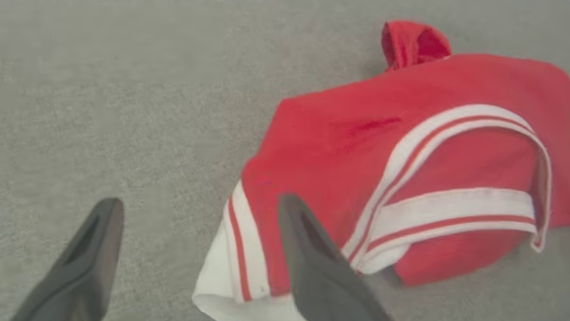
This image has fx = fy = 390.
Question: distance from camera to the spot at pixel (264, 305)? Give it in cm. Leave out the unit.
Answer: 20.8

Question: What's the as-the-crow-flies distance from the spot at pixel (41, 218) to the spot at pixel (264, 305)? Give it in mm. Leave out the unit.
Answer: 134

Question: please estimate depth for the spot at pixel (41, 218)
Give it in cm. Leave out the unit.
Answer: 20.1

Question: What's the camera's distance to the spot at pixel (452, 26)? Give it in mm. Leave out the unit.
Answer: 426

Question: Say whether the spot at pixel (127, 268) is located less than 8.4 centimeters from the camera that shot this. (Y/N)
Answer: N

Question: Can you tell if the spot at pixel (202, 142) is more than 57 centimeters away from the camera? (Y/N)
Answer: N

